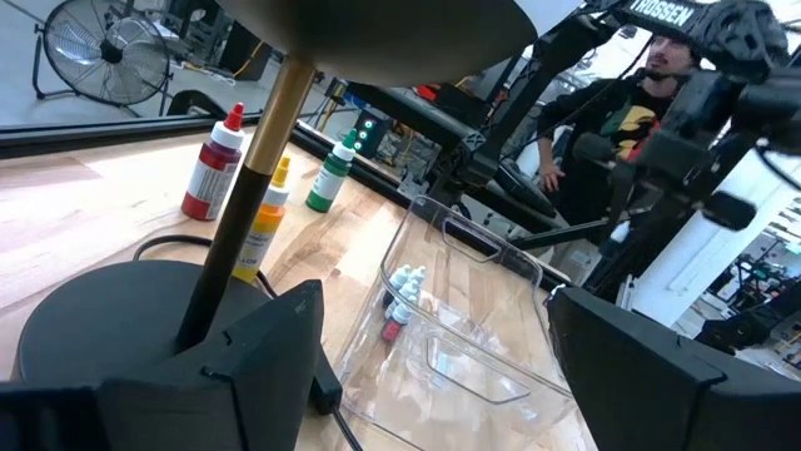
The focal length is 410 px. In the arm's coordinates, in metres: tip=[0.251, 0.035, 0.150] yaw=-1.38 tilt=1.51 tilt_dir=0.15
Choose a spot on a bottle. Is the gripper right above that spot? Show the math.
Bottle: at (218, 160)
Spot straight below the gripper: below the picture
Gap right in the picture ≈ -0.150 m
Gap up in the picture ≈ 0.295 m
Picture right, in the arm's axes = (cos(yaw), sin(yaw)) = (cos(-1.38), sin(-1.38)) = (0.190, -0.982)
Picture up, in the arm's axes = (-sin(yaw), cos(yaw)) = (0.982, 0.190)
Move = gap right × picture right + gap up × picture up = -0.150 × (0.190, -0.982) + 0.295 × (0.982, 0.190) = (0.261, 0.203) m
New position = tip + move = (0.251, 0.035) + (0.261, 0.203) = (0.512, 0.238) m
Length of the move = √(0.261² + 0.203²) = 0.331 m
Lined up (within 0.02 m)? 0.331 ≥ 0.02, so no
